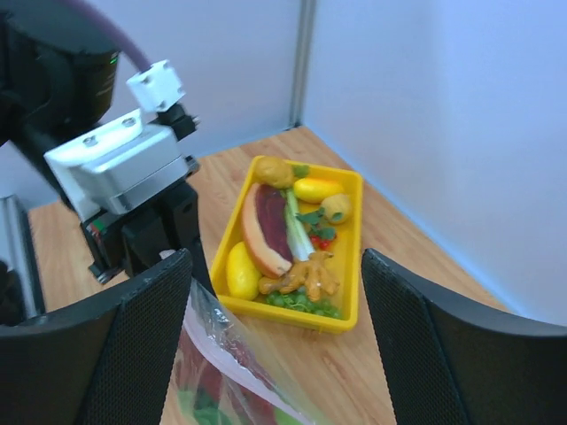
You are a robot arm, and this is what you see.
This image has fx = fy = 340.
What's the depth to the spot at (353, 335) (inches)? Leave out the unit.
23
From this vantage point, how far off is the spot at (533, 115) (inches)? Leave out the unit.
20
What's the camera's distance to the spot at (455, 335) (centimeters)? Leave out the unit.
7
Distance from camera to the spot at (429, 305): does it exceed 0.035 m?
yes
